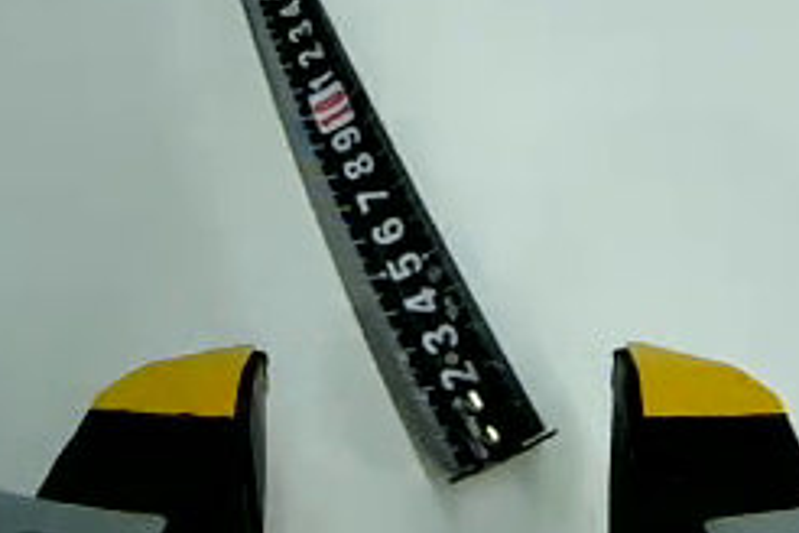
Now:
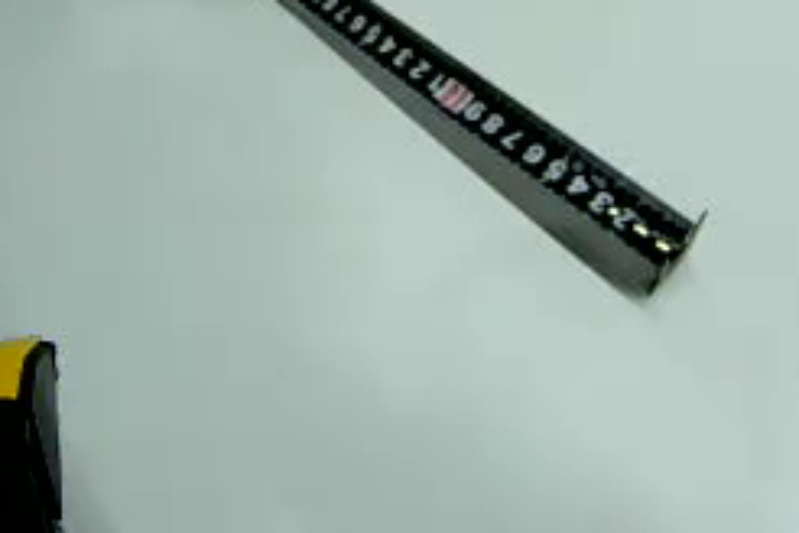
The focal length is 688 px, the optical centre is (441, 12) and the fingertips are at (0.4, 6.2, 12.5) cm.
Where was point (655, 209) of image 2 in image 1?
[504, 381]
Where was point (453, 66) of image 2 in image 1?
[343, 65]
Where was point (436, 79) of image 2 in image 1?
[322, 76]
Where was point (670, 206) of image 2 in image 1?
[523, 387]
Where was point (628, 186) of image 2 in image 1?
[482, 333]
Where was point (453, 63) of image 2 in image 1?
[344, 60]
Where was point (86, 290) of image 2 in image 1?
out of view
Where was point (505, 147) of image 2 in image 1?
[357, 208]
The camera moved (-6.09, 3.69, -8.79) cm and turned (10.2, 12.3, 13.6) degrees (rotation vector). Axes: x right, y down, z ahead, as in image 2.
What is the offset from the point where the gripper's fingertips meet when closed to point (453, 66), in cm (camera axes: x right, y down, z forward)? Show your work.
Same point in image 1: (343, 65)
Lens distortion: small
Without the rotation = (343, 65) rotated by (-10.2, -12.3, -13.6) degrees = (212, 240)
Parallax in x = 212 - 453 = -241 px
Pixels from centre = 212 - 441 = -229 px
Depth = (focal length * move right - pixels from centre * move ahead) / parallax = (688 * (-6.09) - (-229) * (-8.79)) / (-241) = (-4189.92 - 2012.91) / (-241) = -6202.83 / (-241) = 25.7 cm
Right of the camera = (x - centre x) * depth / focal length = (453 - 441) * 25.7 / 688 = 0.4 cm
Down from the camera = (y - centre y) * depth / focal length = (66 - 12) * 25.7 / 688 = 2.0 cm
Offset = (right, down, depth) - fingertips = (0.4, 2.0, 25.7) - (0.4, 6.2, 12.5) = (0.0, -4.2, 13.2) cm
If I closed now, would that point be between the fingertips? no
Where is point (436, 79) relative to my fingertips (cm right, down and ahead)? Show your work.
Same point in image 1: (322, 76)
Lens distortion: small
Without the rotation = (322, 76) rotated by (-10.2, -12.3, -13.6) degrees = (191, 258)
Parallax in x = 191 - 436 = -245 px
Pixels from centre = 191 - 441 = -250 px
Depth = (focal length * move right - pixels from centre * move ahead) / parallax = (688 * (-6.09) - (-250) * (-8.79)) / (-245) = (-4189.92 - 2197.5) / (-245) = -6387.42 / (-245) = 26.1 cm
Right of the camera = (x - centre x) * depth / focal length = (436 - 441) * 26.1 / 688 = -0.2 cm
Down from the camera = (y - centre y) * depth / focal length = (79 - 12) * 26.1 / 688 = 2.5 cm
Offset = (right, down, depth) - fingertips = (-0.2, 2.5, 26.1) - (0.4, 6.2, 12.5) = (-0.6, -3.7, 13.6) cm
If I closed now, would that point be between the fingertips? no
